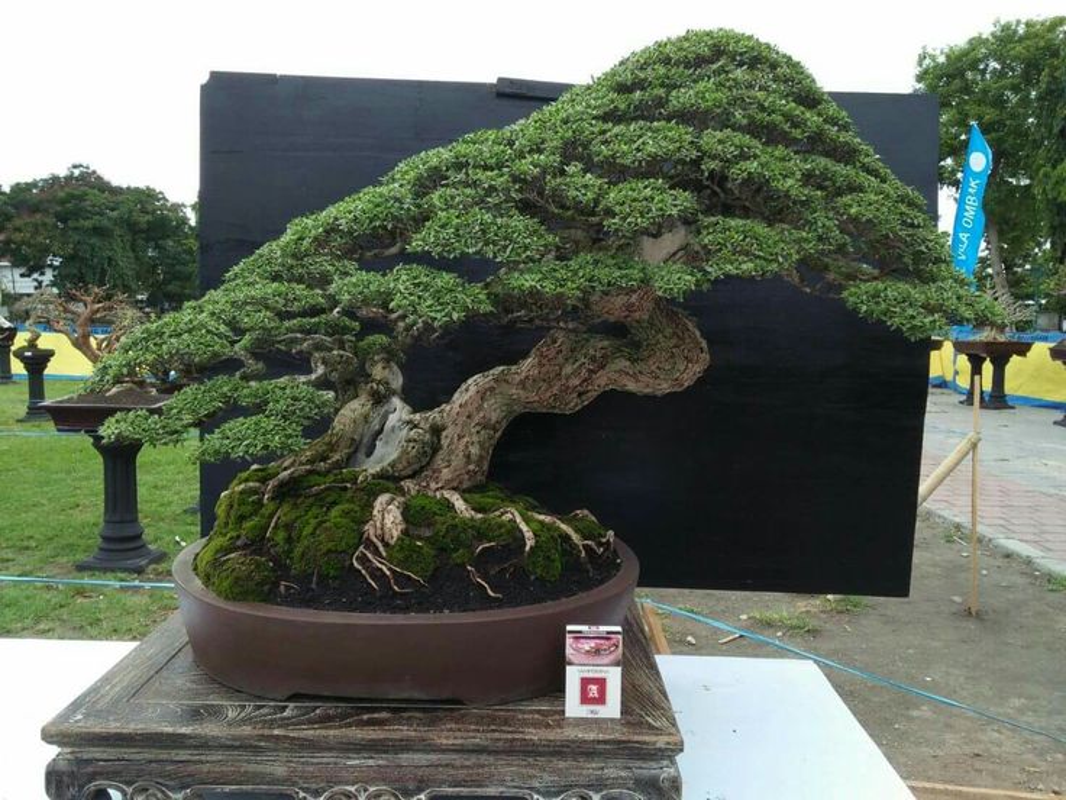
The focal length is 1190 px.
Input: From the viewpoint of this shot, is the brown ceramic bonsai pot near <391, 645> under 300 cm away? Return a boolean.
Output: true
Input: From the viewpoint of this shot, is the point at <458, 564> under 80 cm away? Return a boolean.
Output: false
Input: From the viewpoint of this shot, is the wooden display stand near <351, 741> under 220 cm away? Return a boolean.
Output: true
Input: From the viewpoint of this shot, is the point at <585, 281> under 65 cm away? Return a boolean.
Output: false
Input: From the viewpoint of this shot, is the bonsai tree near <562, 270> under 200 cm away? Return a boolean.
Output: true
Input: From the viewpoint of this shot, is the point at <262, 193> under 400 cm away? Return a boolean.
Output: true
